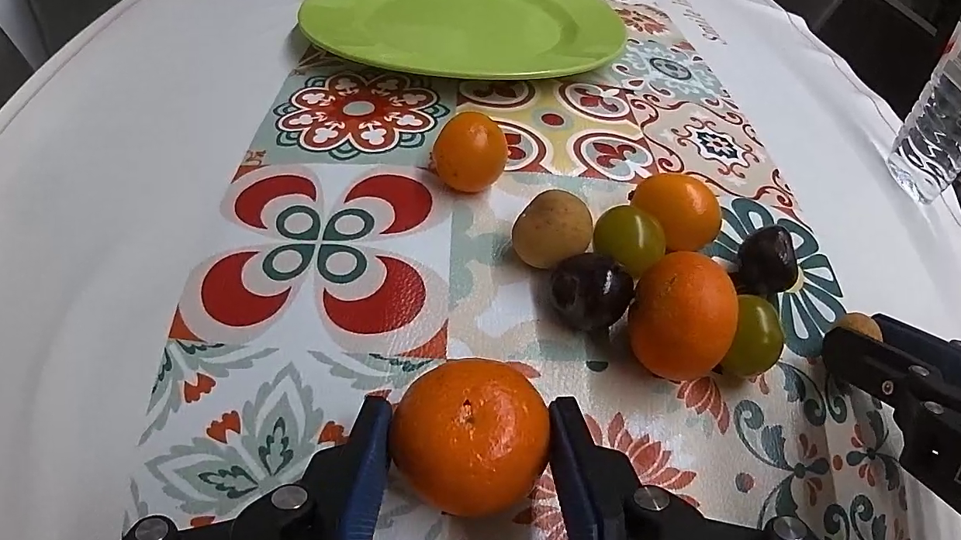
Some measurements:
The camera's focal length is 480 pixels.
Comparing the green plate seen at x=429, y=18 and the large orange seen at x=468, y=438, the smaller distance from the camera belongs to the large orange.
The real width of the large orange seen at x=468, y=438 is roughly 36 millimetres.
